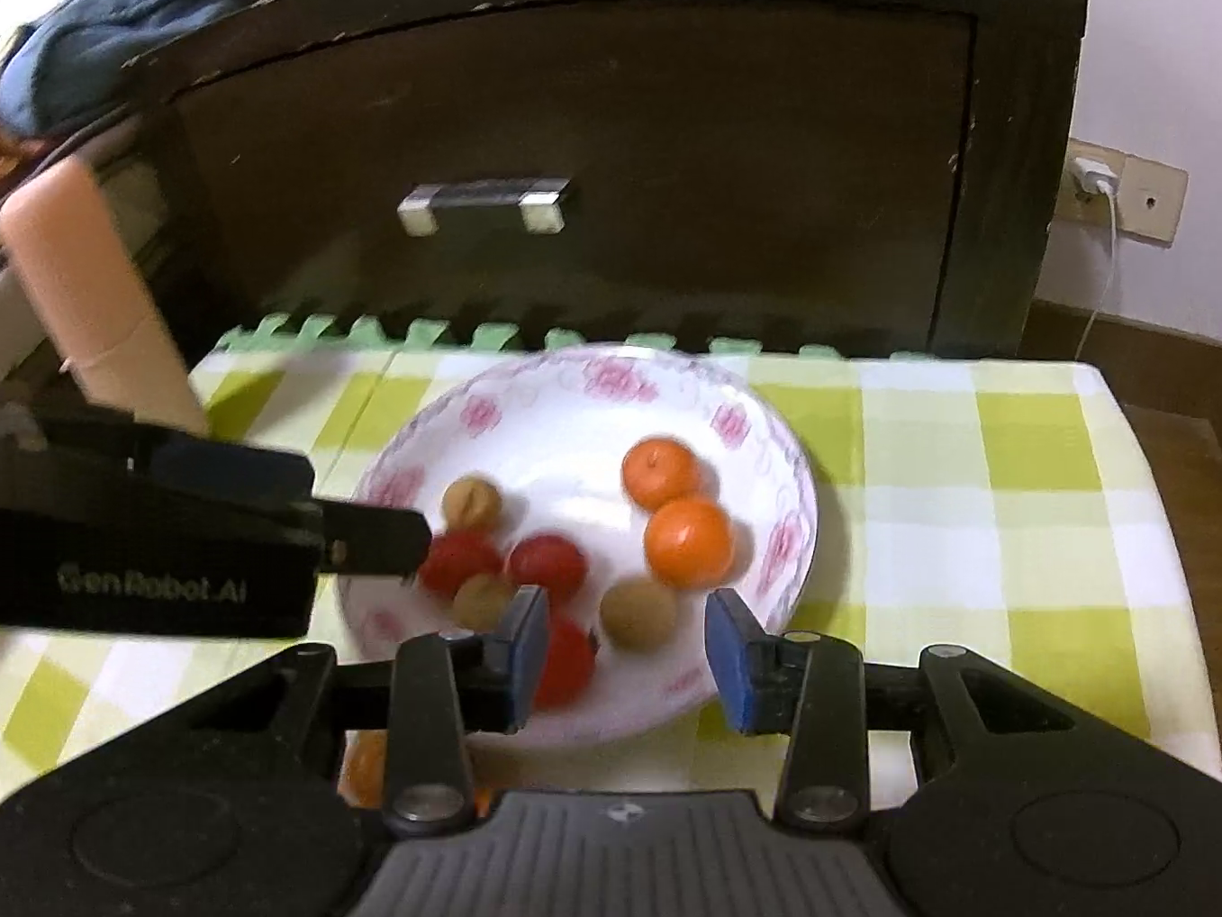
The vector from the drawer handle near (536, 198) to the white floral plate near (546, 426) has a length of 11 cm.
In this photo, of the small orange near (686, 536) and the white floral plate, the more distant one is the white floral plate.
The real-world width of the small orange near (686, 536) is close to 3 cm.
